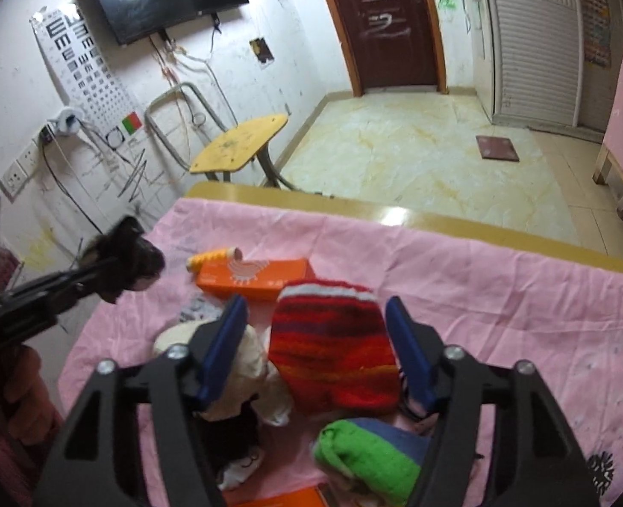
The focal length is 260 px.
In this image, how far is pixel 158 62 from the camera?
74.8 centimetres

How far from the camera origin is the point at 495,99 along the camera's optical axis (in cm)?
125.0

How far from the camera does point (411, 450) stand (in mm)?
81

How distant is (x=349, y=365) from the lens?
122 millimetres

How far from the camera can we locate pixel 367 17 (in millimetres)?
1534

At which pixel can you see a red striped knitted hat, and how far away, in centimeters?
(333,353), 12.0 centimeters

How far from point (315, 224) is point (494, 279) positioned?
0.482 feet

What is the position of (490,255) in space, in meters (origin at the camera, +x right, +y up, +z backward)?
(0.122, -0.003, -0.150)

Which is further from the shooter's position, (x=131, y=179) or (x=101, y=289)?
(x=131, y=179)

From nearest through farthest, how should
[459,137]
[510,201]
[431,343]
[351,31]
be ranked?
1. [431,343]
2. [510,201]
3. [459,137]
4. [351,31]

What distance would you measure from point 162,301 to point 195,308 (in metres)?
0.079

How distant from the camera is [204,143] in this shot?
3.550 ft

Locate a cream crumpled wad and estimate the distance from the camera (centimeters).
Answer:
(243, 362), 10.8 centimeters

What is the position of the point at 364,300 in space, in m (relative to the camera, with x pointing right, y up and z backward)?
(0.029, -0.026, -0.140)

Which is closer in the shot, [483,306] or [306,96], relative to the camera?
[483,306]

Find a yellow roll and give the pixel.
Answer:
[213,259]

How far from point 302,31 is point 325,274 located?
2506 millimetres

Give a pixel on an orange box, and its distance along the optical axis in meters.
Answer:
[256, 276], 0.182 meters

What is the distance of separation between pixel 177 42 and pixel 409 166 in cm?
140.0

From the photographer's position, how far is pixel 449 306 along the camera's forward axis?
0.148 meters

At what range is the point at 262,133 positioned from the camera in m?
0.894
